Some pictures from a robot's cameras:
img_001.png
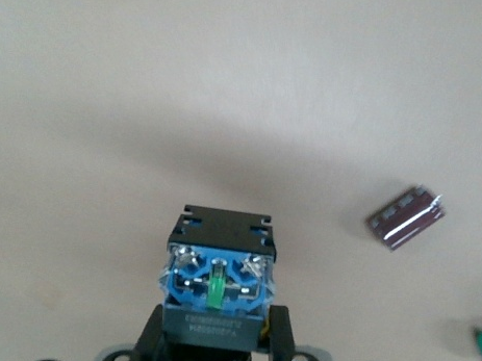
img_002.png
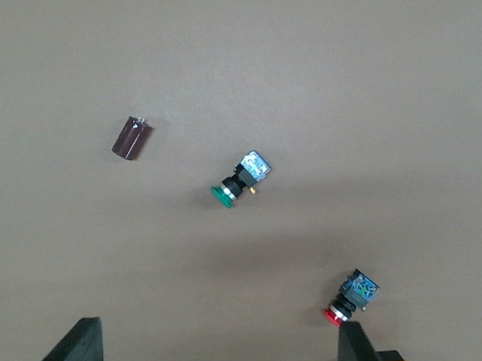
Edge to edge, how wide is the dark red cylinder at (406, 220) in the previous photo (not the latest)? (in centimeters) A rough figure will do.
I'd say 3 cm.
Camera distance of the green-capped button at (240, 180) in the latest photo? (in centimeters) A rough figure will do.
52 cm or so.
